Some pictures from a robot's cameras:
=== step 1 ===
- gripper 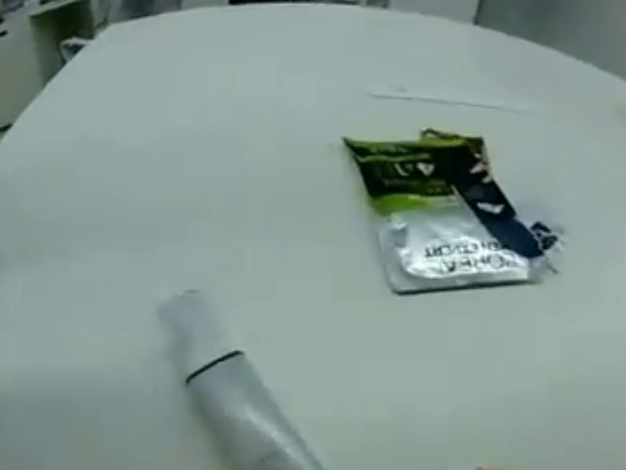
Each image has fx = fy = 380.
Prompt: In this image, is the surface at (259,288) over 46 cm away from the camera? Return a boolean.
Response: false

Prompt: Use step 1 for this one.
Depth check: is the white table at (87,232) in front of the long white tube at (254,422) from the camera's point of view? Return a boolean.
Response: false

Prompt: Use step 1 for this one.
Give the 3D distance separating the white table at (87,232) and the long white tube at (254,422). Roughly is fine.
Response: approximately 19 cm

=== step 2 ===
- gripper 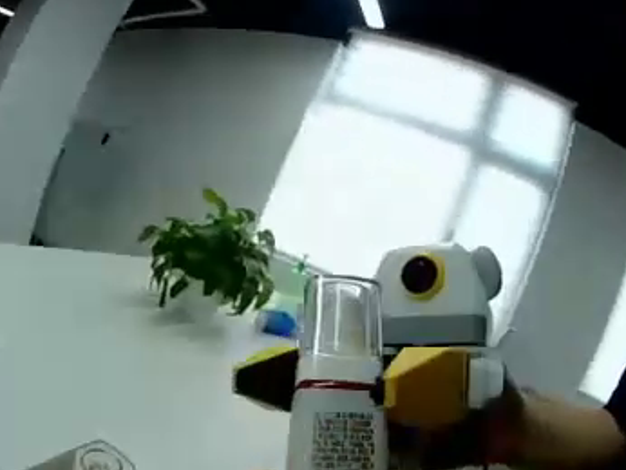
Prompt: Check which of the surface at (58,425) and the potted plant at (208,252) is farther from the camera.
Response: the potted plant at (208,252)

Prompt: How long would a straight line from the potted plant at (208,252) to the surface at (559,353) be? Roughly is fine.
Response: approximately 219 cm

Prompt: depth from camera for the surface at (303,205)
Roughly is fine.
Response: approximately 260 cm

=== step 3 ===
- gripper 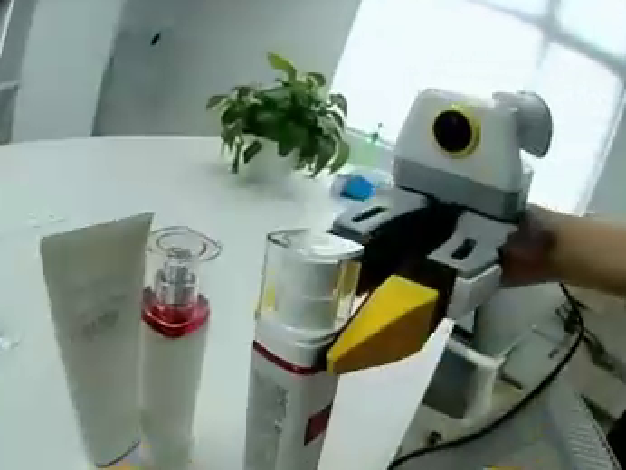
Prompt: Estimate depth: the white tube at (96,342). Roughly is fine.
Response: approximately 15 cm

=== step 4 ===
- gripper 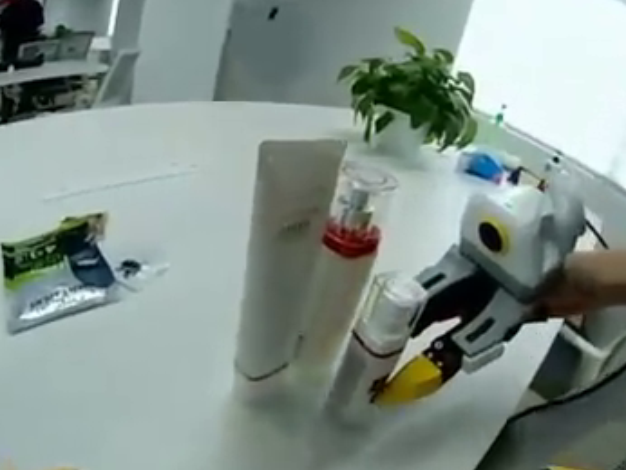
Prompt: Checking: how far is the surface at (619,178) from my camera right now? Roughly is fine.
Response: approximately 169 cm

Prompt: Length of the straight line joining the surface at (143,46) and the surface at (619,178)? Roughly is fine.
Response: approximately 327 cm

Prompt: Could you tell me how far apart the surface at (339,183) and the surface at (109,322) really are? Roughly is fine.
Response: approximately 23 cm

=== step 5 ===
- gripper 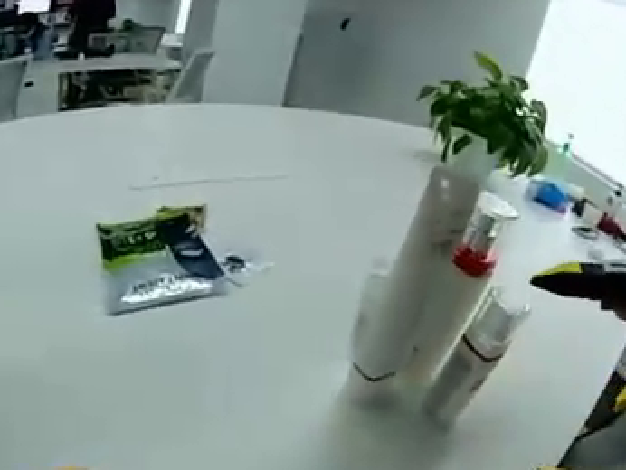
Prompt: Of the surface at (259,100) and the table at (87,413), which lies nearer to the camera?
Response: the table at (87,413)

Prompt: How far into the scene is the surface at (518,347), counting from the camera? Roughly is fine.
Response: approximately 38 cm

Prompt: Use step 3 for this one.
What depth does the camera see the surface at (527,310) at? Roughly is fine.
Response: approximately 95 cm

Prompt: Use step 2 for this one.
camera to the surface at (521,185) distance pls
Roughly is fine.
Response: approximately 224 cm

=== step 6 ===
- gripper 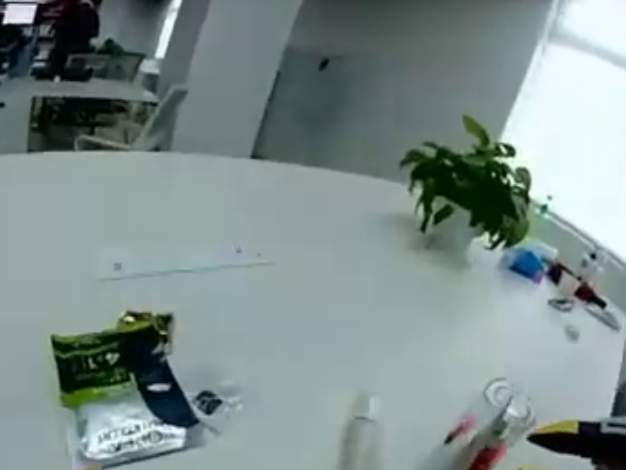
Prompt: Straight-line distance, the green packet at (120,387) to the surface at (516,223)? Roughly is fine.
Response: approximately 95 cm

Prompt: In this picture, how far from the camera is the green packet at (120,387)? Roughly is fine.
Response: approximately 30 cm

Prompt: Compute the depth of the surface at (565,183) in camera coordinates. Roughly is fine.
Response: approximately 200 cm

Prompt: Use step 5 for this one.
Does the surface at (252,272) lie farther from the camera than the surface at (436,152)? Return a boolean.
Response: false

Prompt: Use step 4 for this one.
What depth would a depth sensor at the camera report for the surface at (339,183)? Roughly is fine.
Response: approximately 22 cm

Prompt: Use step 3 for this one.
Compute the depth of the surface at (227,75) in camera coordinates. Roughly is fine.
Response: approximately 274 cm

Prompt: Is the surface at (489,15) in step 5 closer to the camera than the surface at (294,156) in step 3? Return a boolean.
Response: false

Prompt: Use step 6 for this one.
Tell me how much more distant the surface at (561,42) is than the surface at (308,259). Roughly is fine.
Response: approximately 125 cm

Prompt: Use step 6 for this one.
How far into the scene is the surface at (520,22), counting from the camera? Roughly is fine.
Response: approximately 209 cm

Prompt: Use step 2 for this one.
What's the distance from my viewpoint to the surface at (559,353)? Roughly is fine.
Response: approximately 197 cm

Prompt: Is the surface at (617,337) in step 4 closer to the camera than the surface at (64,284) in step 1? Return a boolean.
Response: false

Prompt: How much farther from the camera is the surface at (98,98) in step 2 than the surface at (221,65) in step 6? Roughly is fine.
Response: 52 cm

